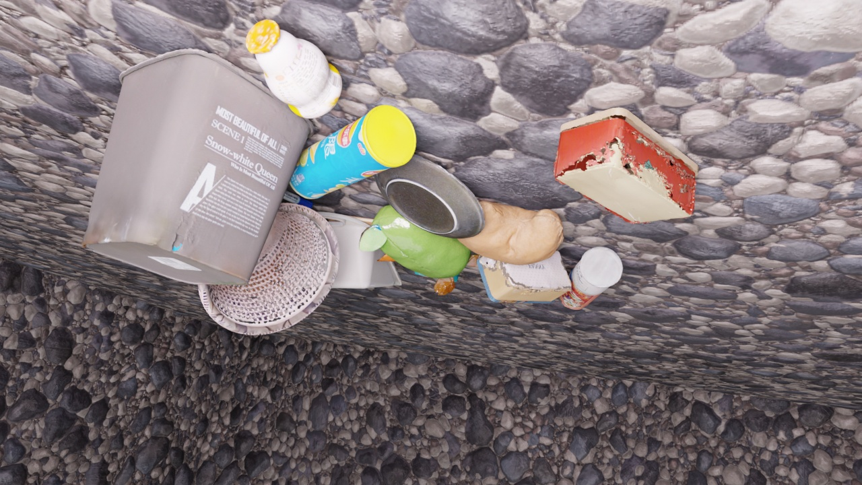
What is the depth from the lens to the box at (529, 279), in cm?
106.2
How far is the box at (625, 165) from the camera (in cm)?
68.7
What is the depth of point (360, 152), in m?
0.74
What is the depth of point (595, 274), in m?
1.10
